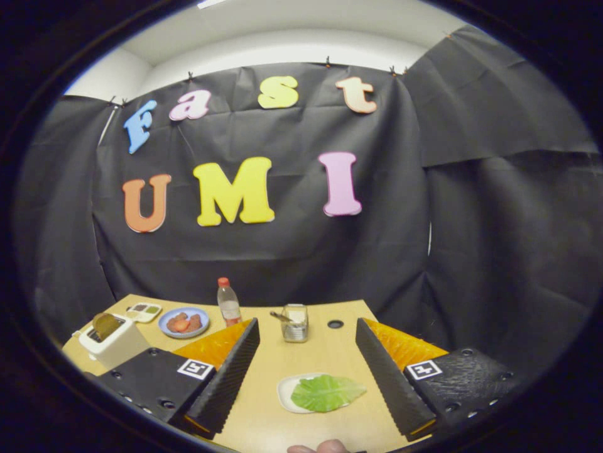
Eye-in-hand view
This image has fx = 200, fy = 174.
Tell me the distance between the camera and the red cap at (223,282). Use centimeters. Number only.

52.8

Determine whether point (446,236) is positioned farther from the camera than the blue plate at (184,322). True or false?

true

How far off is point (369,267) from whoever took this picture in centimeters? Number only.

87.5

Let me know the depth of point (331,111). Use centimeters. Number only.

78.9

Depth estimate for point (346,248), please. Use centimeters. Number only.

87.7

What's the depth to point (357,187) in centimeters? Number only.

82.3

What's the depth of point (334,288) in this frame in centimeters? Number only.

89.4

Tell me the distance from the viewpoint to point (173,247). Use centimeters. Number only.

81.6

